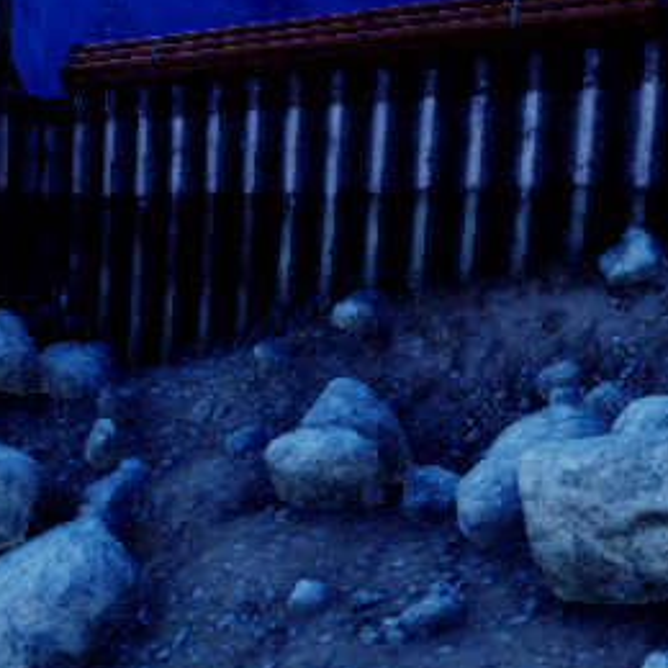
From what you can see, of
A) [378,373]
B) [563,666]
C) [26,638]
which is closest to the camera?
[563,666]

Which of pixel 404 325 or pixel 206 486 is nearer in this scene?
pixel 206 486

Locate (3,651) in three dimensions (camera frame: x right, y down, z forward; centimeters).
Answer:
(-196, 188, 463)

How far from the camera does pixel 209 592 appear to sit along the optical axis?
4929 millimetres

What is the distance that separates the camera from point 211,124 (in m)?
9.39

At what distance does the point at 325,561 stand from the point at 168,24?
1463 centimetres

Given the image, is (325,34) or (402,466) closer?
(402,466)

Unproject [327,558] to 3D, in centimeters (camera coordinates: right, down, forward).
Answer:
(-5, 138, 495)

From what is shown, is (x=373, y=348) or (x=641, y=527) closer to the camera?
(x=641, y=527)

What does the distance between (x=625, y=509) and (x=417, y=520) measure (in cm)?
220

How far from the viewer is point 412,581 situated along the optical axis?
175 inches

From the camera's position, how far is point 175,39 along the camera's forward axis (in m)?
9.93

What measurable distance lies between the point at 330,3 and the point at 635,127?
9078 millimetres

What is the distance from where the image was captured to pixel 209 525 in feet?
19.5

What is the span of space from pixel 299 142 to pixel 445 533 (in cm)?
520

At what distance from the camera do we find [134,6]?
680 inches

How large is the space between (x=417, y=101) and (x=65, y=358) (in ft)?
15.3

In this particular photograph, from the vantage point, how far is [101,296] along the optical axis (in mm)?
10031

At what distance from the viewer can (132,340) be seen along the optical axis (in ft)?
32.3

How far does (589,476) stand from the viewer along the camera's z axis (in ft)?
11.4

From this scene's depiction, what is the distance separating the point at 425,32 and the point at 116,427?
5041mm

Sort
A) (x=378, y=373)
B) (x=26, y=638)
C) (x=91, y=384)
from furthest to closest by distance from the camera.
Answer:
1. (x=91, y=384)
2. (x=378, y=373)
3. (x=26, y=638)

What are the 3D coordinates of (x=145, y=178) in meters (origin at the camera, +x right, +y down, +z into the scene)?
(-2.28, -1.82, 9.77)
